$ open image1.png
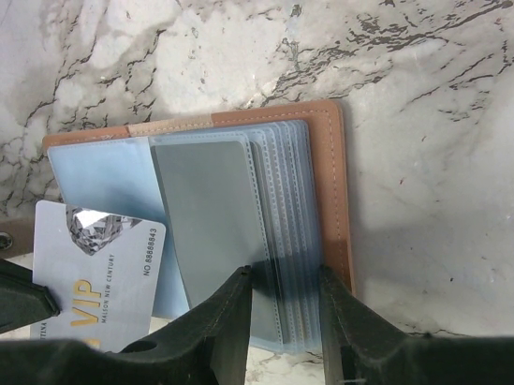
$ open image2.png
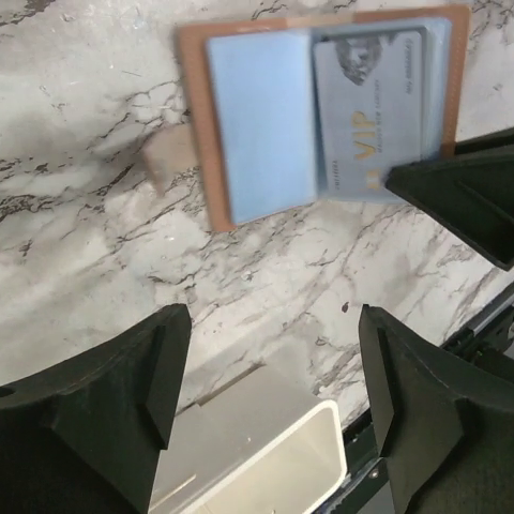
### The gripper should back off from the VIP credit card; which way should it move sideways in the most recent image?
left

